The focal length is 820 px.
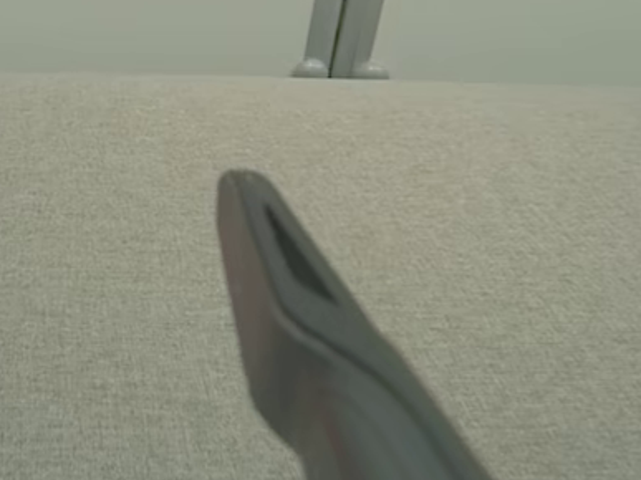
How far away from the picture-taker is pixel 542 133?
1.735 feet

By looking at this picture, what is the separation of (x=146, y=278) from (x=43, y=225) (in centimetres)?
5.7

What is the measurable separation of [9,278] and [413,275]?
0.169m

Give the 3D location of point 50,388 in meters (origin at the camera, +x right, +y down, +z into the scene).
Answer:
(-0.092, 0.054, 0.280)

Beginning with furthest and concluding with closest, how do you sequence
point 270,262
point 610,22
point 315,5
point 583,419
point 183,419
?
point 610,22 → point 315,5 → point 583,419 → point 183,419 → point 270,262

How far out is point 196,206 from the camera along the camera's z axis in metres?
0.388

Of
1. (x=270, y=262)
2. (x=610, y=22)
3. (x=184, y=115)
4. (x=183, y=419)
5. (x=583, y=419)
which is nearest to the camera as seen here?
(x=270, y=262)

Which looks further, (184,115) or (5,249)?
(184,115)

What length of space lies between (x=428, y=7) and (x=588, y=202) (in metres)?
0.530

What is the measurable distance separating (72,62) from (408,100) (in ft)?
1.465

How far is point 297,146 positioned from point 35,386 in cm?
22.4

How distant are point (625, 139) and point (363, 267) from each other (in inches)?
9.26

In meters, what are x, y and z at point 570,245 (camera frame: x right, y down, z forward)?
(0.106, 0.001, 0.420)

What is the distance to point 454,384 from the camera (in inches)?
12.95

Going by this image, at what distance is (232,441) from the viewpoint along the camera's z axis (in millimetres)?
284

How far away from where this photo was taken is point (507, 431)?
31.8 centimetres

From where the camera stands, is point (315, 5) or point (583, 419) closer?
point (583, 419)

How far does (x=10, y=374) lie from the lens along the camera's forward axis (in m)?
0.278

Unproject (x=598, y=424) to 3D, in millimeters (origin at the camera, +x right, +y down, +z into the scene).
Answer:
(90, 62, 330)

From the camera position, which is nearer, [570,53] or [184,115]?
[184,115]

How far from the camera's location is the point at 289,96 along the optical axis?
513 mm

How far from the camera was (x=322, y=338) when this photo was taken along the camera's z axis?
0.277ft

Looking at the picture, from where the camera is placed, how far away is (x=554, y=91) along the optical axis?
0.597m
